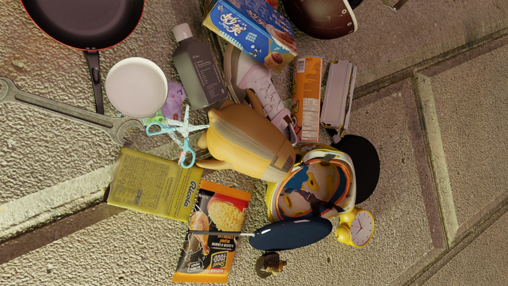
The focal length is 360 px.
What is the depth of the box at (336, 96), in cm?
98.3
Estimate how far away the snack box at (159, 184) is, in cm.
75.8
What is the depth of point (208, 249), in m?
0.81
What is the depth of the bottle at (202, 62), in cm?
77.8
